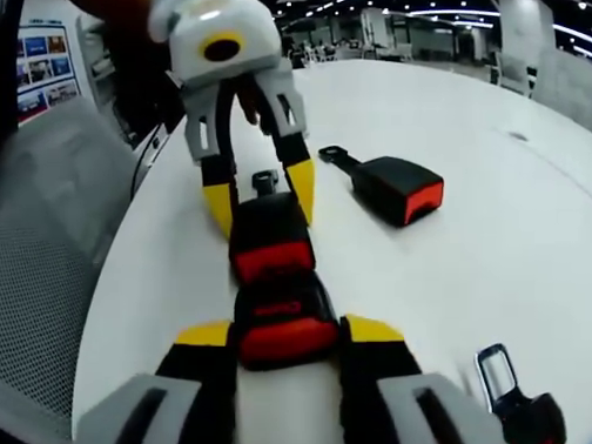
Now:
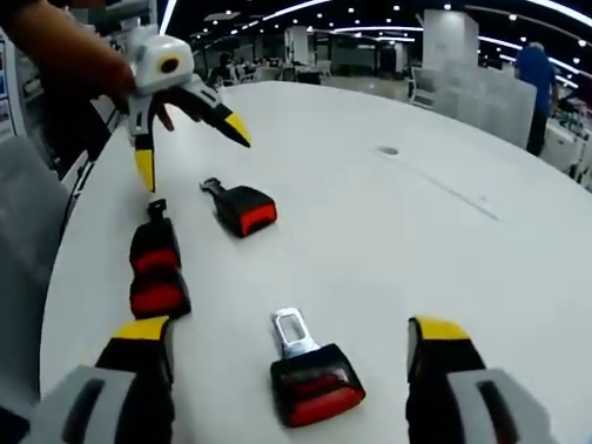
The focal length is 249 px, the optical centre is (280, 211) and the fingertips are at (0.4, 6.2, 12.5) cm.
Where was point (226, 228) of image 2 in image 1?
[372, 211]
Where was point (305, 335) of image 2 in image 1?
[513, 384]
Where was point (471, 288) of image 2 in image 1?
out of view
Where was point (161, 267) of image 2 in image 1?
[291, 266]
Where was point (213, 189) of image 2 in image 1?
[337, 160]
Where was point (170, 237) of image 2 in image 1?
[297, 222]
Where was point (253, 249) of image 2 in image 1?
[419, 244]
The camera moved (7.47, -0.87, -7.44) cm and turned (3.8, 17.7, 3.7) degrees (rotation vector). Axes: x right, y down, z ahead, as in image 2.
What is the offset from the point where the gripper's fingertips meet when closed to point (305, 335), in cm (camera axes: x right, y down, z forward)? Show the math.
Match in image 1: (513, 384)
Lens distortion: too large to triangulate
Estimated depth: about 15.8 cm
Right of the camera: about 1.8 cm
Down from the camera: about 8.7 cm
Offset = (right, down, depth) - fingertips = (1.8, 8.7, 15.8) - (0.4, 6.2, 12.5) = (1.4, 2.5, 3.3) cm
Between the fingers? no
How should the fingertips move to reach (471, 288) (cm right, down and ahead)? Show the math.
Match in image 1: out of view, so can't triangulate
Estimated depth: about 18.1 cm
Right of the camera: about 18.6 cm
Down from the camera: about 7.5 cm
Offset = (right, down, depth) - fingertips = (18.6, 7.5, 18.1) - (0.4, 6.2, 12.5) = (18.2, 1.3, 5.6) cm
Between the fingers? no
